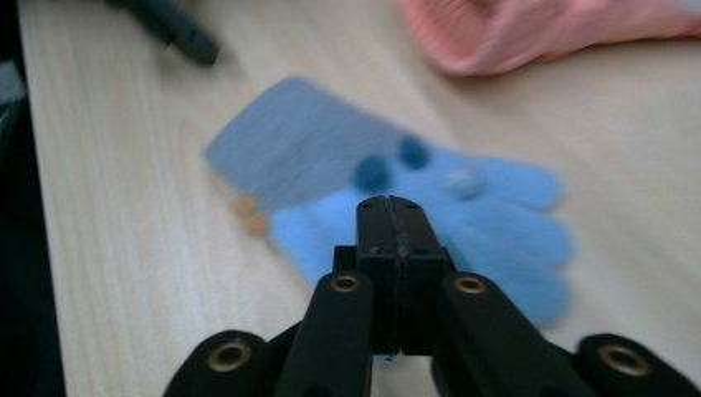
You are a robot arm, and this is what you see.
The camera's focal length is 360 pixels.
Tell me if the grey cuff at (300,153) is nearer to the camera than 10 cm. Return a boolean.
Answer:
False
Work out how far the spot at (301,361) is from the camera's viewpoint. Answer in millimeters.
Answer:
51 mm
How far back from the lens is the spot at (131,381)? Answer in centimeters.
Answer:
11.9 cm
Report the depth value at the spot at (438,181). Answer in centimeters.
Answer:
12.8 cm
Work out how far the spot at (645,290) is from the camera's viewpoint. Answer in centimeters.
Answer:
11.4 cm
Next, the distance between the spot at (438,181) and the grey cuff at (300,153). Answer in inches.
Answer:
2.0 in
